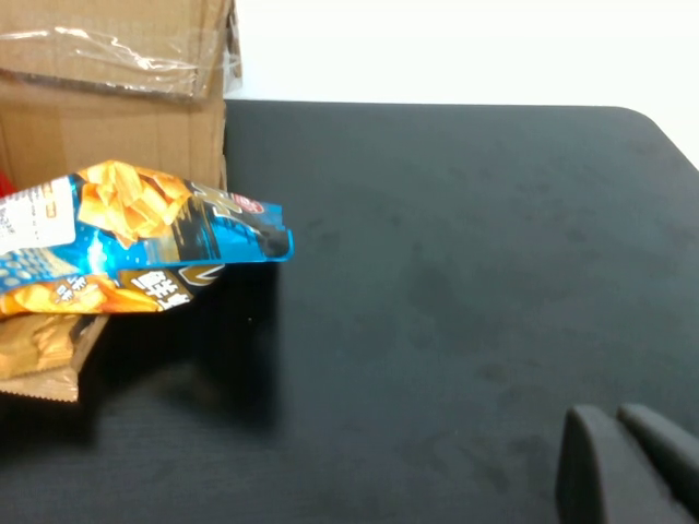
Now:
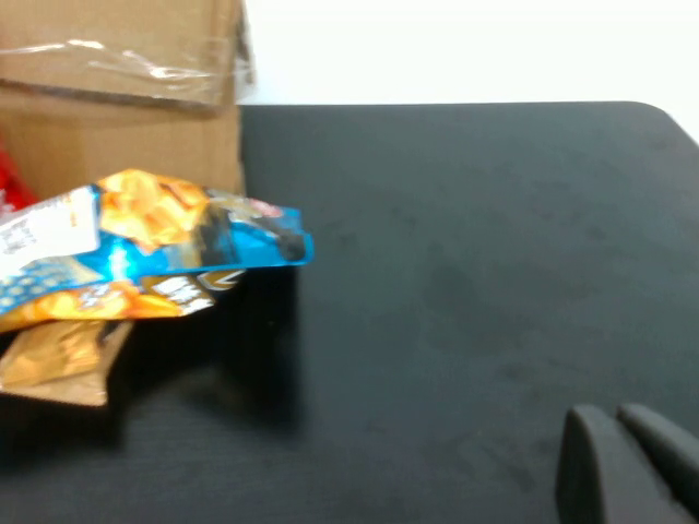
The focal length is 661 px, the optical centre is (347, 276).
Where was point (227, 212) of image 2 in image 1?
[209, 206]
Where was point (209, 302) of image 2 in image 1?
[187, 298]
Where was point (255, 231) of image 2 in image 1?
[236, 227]
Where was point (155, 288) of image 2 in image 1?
[134, 282]
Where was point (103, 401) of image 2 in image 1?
[75, 396]
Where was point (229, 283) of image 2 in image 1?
[209, 278]
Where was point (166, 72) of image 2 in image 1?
[152, 63]
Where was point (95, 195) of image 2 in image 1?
[74, 186]
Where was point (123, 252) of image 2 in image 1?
[101, 245]
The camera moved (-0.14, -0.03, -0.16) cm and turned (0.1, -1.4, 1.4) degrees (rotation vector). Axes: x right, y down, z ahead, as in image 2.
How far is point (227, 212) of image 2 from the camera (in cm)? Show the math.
In image 1: (209, 206)
Lens distortion: small
Corrected for the turn = (209, 206) rotated by (-0.1, 1.4, -1.4) degrees = (224, 211)
Shift in x = 224 - 227 = -3 px, too small to triangulate
Depth: about 36.6 cm
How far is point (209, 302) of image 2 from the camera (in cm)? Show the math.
In image 1: (187, 298)
Lens distortion: small
Corrected for the turn = (187, 298) rotated by (-0.1, 1.4, -1.4) degrees = (205, 303)
Shift in x = 205 - 209 = -4 px, too small to triangulate
Depth: about 38.8 cm
